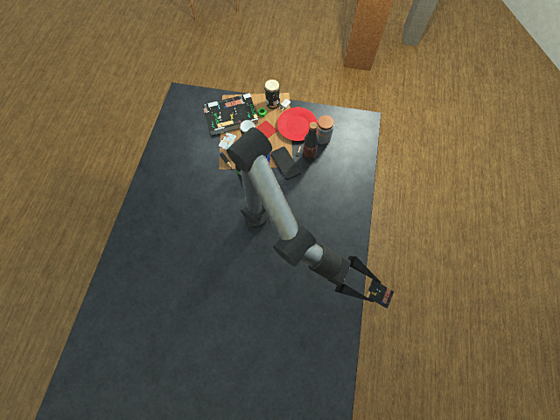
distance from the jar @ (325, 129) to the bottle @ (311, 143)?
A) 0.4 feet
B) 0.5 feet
A) 0.4 feet
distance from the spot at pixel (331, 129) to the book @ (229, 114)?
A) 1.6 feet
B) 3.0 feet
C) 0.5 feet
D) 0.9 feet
A) 1.6 feet
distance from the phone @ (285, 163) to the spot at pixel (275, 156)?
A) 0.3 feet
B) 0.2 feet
B) 0.2 feet
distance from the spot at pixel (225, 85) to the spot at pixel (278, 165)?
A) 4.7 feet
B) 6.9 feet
A) 4.7 feet
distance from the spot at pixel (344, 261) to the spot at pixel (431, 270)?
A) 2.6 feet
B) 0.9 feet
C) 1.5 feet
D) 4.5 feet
D) 4.5 feet
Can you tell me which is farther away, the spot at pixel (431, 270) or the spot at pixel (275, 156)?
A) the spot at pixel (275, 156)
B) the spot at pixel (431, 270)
B) the spot at pixel (431, 270)
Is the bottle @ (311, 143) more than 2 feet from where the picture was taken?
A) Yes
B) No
A) Yes
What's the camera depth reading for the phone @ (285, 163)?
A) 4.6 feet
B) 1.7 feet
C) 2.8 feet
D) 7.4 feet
A) 4.6 feet
